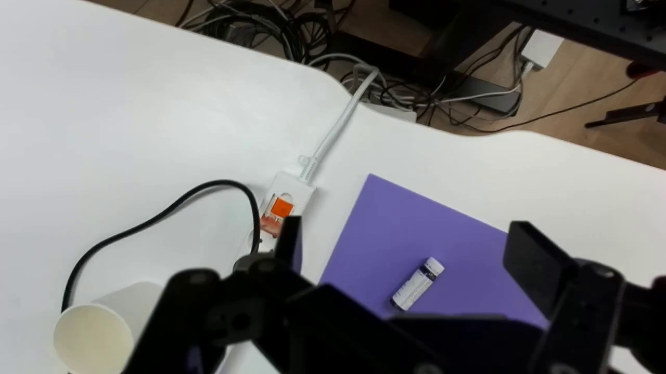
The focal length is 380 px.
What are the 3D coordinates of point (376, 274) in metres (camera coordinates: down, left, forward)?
(0.112, -0.056, 0.502)

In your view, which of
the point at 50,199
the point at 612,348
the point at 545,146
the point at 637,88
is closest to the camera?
the point at 612,348

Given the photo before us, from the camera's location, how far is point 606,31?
41.9 centimetres

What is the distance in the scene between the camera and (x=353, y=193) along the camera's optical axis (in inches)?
19.34

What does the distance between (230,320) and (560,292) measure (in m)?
0.104

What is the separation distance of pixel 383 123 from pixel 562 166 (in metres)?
0.230

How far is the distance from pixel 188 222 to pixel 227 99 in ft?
0.553

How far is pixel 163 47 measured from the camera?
1.566ft

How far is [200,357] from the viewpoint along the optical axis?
0.276ft

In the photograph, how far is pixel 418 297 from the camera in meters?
0.482

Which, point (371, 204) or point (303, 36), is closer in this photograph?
point (371, 204)

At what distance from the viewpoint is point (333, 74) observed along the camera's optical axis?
1.211 m

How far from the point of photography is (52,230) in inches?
20.18

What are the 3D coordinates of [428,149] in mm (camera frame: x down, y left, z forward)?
(-49, -119, 481)

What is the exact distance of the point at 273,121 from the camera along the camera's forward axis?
48.2 cm

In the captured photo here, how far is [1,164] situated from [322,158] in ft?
1.395

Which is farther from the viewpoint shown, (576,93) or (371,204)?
(576,93)

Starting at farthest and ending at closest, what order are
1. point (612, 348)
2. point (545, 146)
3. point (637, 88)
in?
point (637, 88)
point (545, 146)
point (612, 348)

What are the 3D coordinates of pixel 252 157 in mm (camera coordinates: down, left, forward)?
(-40, 105, 489)

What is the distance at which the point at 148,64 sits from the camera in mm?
480

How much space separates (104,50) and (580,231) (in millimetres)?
643

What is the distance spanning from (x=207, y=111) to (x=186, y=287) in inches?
16.48

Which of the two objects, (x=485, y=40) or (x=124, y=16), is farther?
(x=485, y=40)
